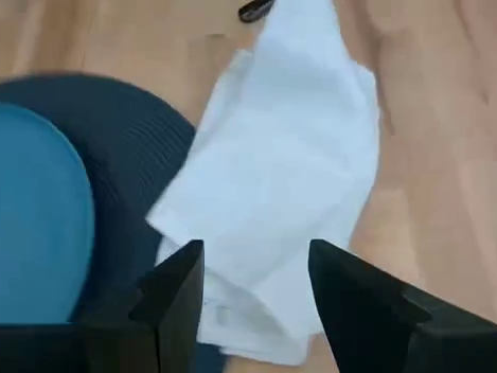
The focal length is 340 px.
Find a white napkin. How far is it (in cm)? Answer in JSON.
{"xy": [267, 191], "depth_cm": 25.0}
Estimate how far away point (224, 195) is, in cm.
25.2
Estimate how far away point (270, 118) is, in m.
0.27
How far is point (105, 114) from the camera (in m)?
0.31
